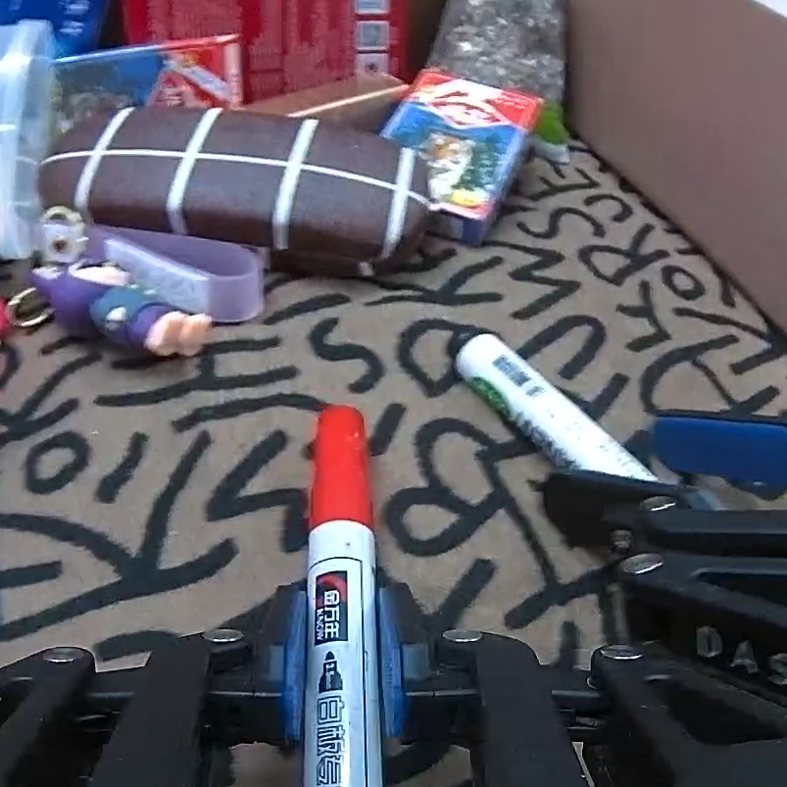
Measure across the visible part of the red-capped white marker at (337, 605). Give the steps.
Physical size ≈ 1.3 cm
Edge pixels: (309, 605), (375, 605)
Size in pixels = 375 - 309 = 66 px
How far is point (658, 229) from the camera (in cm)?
31.9
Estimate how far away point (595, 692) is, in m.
0.088
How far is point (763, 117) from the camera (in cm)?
24.4
